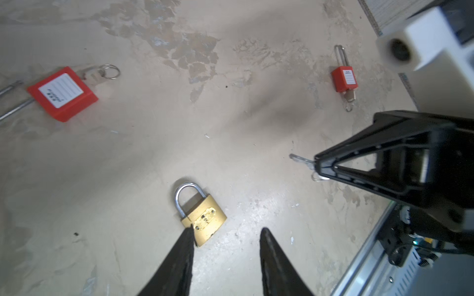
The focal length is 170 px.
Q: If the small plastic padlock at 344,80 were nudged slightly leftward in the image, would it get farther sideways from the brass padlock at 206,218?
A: no
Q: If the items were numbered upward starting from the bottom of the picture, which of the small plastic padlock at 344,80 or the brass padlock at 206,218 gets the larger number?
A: the small plastic padlock
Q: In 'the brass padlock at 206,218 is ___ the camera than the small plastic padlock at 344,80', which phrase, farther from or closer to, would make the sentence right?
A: closer to
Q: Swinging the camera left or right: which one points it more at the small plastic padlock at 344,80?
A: right
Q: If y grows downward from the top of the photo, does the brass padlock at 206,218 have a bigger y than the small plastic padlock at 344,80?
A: yes
